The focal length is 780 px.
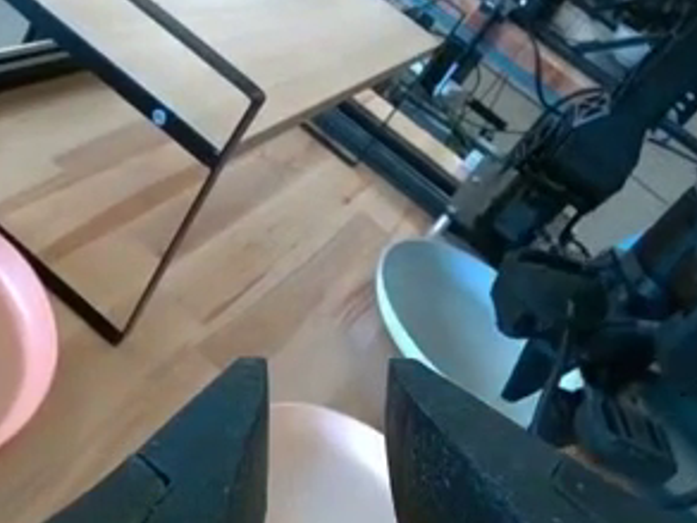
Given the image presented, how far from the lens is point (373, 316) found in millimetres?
601

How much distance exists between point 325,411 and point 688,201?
0.775 feet

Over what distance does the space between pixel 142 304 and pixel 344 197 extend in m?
0.333

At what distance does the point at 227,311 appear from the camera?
1.671 ft

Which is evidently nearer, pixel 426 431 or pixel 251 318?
pixel 426 431

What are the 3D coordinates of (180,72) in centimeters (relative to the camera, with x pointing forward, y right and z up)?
(38.3, -8.5, 9.5)

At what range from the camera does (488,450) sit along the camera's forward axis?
0.079 m

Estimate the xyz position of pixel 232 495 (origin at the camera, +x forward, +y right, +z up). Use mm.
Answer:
(67, -10, -20)

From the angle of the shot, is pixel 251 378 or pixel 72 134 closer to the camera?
pixel 251 378

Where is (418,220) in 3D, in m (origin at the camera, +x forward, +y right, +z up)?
(0.771, 0.066, 0.040)

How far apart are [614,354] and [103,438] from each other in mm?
298

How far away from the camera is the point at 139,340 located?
446mm

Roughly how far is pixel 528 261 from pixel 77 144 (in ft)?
1.069

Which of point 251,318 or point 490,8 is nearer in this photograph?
point 251,318

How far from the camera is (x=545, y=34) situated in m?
1.740

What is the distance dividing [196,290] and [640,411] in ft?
0.917

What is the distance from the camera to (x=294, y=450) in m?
0.448

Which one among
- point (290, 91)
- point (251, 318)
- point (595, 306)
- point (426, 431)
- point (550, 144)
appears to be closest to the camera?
point (426, 431)

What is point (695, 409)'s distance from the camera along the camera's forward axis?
0.739 meters

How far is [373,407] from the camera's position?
1.708 ft

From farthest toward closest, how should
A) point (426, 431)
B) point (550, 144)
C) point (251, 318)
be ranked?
point (550, 144) > point (251, 318) > point (426, 431)

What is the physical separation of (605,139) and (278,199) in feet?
0.944

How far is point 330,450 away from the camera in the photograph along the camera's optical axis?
0.461 m
